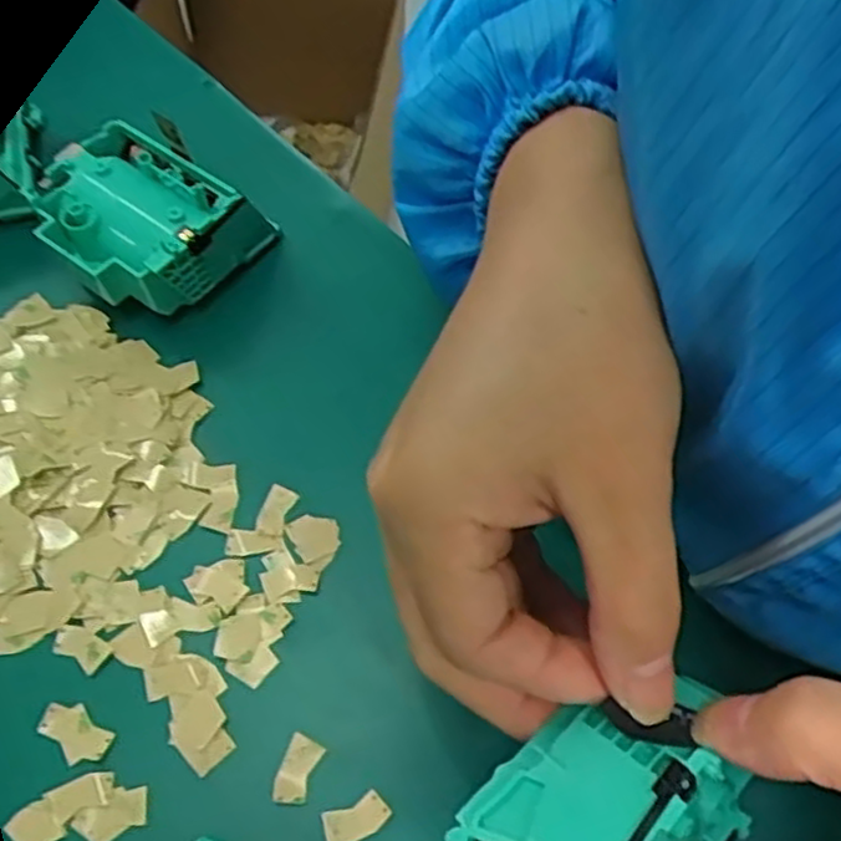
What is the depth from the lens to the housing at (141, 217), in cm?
36.4
